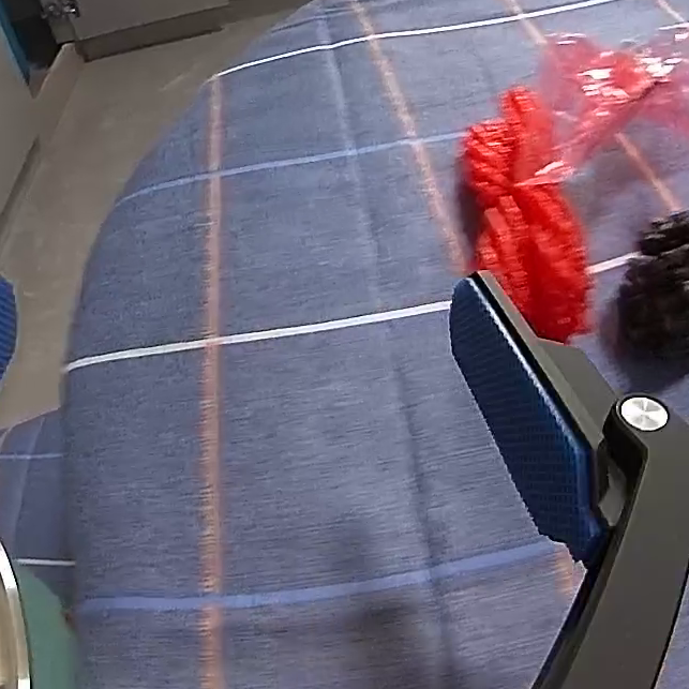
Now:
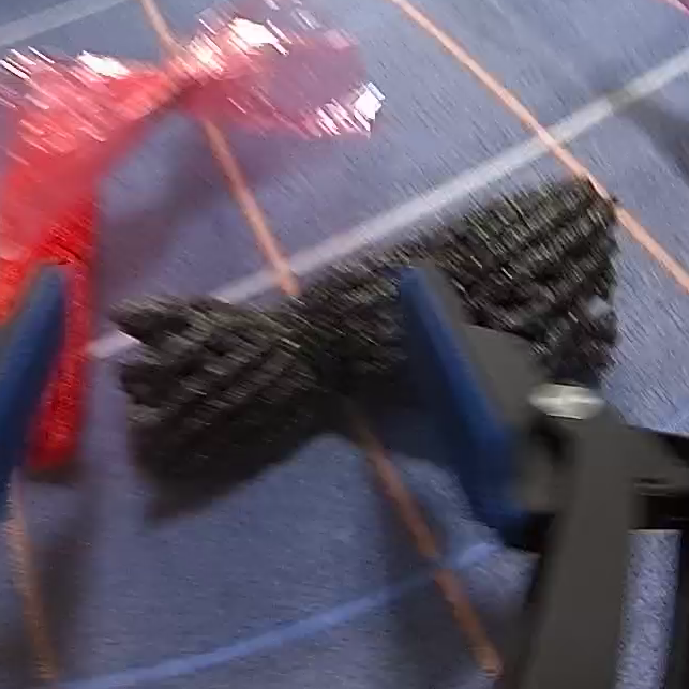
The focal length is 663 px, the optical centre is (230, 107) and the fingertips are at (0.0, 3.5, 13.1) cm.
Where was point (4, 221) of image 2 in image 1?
[538, 155]
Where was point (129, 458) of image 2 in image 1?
[605, 344]
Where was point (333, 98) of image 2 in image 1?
out of view
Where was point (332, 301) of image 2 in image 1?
out of view
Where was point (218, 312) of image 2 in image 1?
out of view
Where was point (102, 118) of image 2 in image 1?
[622, 90]
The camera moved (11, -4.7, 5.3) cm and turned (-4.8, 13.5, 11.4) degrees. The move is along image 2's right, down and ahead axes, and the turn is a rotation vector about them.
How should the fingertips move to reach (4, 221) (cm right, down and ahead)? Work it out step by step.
Same point in image 1: (538, 155)
Lens distortion: too large to triangulate
Depth ≈ 18.4 cm
Right of the camera ≈ -6.6 cm
Down from the camera ≈ 3.3 cm
From the fingertips = (right, down, depth) - fingertips = (-6.6, 3.3, 18.4) - (0.0, 3.5, 13.1) = (-6.6, -0.2, 5.3) cm
Between the fingers? no
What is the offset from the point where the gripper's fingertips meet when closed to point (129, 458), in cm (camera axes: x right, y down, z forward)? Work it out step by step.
Same point in image 1: (605, 344)
Lens distortion: too large to triangulate
Depth ≈ 14.8 cm
Right of the camera ≈ -2.5 cm
Down from the camera ≈ 8.8 cm
From the fingertips = (right, down, depth) - fingertips = (-2.5, 8.8, 14.8) - (0.0, 3.5, 13.1) = (-2.5, 5.3, 1.7) cm
Between the fingers? no
